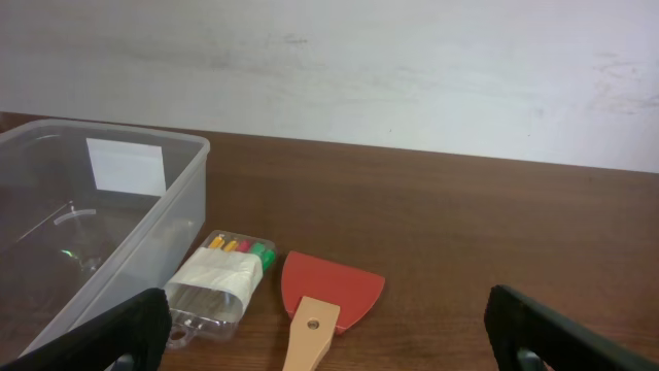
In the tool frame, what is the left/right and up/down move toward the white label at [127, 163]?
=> 0.224 m left and 0.066 m down
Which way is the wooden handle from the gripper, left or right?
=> left
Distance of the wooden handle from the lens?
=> 0.279 m
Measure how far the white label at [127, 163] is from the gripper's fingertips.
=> 0.355 m
